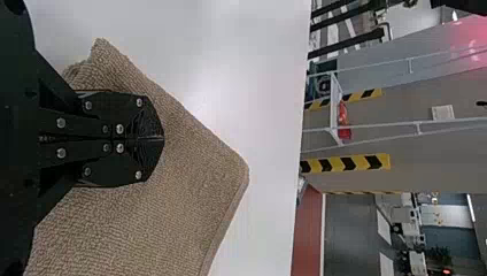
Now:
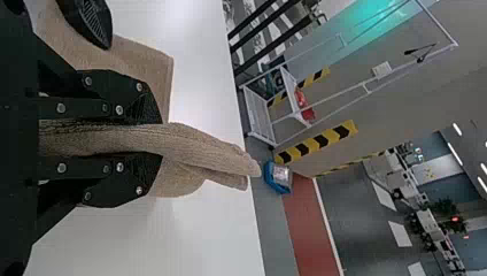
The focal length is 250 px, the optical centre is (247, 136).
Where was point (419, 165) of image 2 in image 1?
[429, 205]
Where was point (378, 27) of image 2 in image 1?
[455, 63]
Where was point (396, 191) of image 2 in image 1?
[397, 225]
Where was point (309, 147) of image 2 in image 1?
[333, 166]
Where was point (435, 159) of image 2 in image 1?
[449, 206]
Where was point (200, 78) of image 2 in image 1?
[271, 106]
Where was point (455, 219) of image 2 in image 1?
[446, 271]
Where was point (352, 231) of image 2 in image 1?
[343, 255]
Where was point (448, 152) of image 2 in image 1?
[464, 203]
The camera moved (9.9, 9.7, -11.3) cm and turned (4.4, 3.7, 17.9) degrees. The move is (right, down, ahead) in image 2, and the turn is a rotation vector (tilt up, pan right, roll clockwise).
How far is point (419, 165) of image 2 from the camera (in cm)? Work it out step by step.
In image 1: (429, 205)
Lens distortion: small
Corrected for the turn = (429, 205) rotated by (-4.4, -3.7, -17.9) degrees = (423, 166)
Parallax in x = 423 − 419 = 4 px, too small to triangulate
Depth by eye ≈ 1223.2 cm
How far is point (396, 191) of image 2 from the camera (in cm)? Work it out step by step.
In image 1: (397, 225)
Lens distortion: small
Corrected for the turn = (397, 225) rotated by (-4.4, -3.7, -17.9) degrees = (401, 195)
Parallax in x = 401 − 396 = 5 px, too small to triangulate
Depth by eye ≈ 783.8 cm
